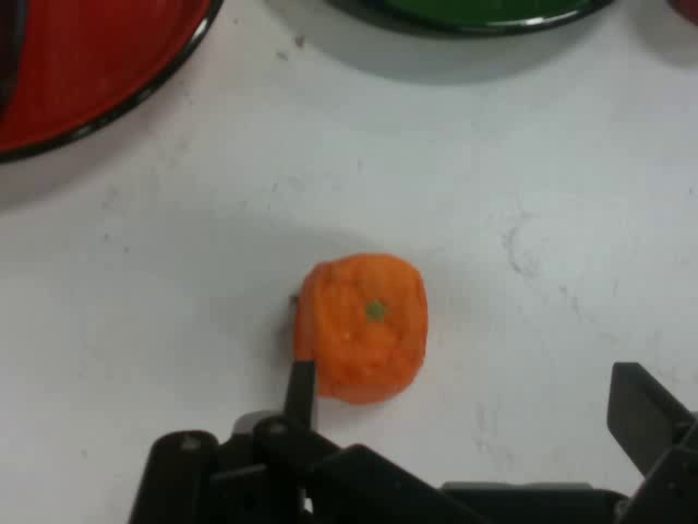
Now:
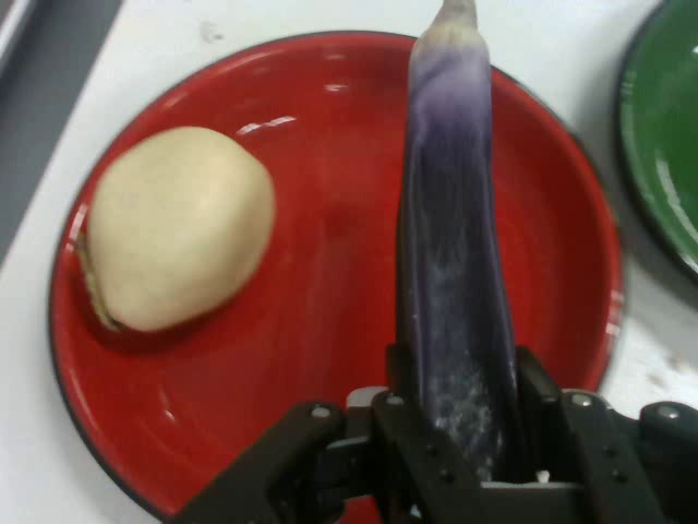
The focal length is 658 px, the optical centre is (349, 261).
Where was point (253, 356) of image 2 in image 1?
out of view
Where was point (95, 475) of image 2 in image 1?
out of view
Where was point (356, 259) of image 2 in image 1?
out of view
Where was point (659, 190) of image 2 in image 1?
out of view
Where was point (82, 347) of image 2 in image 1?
out of view
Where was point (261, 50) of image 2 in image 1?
out of view
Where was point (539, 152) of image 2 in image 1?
out of view
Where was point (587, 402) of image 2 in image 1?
out of view
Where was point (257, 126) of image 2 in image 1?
out of view
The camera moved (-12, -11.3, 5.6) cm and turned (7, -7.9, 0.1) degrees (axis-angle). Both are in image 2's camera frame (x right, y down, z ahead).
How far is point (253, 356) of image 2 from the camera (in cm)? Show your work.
Match in image 1: out of view, so can't triangulate
Depth by eye ≈ 30.0 cm
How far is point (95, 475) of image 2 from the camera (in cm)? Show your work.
Match in image 1: out of view, so can't triangulate
Depth by eye ≈ 28.8 cm
